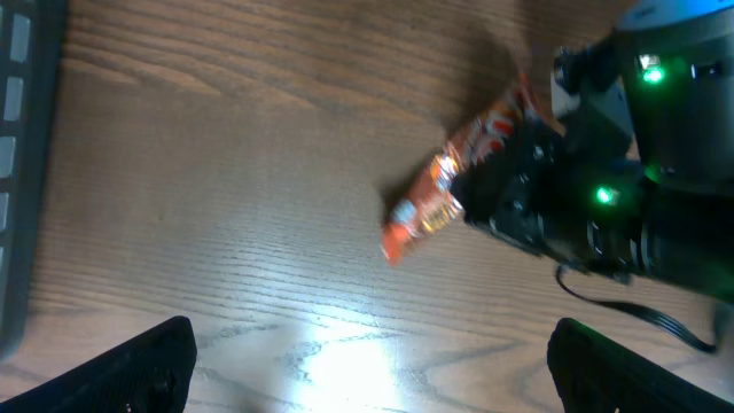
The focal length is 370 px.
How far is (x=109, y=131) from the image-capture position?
0.280 m

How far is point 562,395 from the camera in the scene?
8.9 centimetres

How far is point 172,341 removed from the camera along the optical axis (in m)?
0.087

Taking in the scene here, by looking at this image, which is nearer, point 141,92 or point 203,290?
point 141,92

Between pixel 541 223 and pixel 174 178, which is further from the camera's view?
pixel 174 178

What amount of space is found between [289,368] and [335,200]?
153 mm

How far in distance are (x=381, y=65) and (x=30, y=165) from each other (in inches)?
10.29

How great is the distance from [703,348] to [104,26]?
1.943 ft

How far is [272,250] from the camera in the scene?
306mm

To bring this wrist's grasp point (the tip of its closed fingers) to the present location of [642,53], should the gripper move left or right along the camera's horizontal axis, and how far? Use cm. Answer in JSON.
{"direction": "right", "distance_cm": 9.4}

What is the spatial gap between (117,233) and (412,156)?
0.795 ft

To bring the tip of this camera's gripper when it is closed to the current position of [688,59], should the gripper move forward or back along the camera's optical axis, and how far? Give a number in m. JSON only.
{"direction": "forward", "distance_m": 0.022}

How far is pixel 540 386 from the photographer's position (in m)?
0.349

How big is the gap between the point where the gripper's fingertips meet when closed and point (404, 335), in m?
0.247

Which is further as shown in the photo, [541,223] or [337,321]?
[337,321]

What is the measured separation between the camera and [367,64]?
0.958ft

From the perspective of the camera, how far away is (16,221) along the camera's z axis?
0.839 feet

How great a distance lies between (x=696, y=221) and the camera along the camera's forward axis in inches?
5.63

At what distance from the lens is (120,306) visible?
300mm

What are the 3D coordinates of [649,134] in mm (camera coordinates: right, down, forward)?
(103, -27, 136)

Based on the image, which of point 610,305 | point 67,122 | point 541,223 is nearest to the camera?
point 541,223

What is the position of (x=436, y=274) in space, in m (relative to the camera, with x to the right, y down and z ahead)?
(0.057, 0.058, 0.322)

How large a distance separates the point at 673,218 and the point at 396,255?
197 mm

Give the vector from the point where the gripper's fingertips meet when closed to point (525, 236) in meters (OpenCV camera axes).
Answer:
(0.088, -0.017, 0.111)

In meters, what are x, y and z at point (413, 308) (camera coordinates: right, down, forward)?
(0.038, 0.088, 0.325)

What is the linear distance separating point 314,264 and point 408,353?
0.385 ft

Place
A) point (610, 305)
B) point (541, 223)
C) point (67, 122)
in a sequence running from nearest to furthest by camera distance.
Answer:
point (541, 223) < point (67, 122) < point (610, 305)
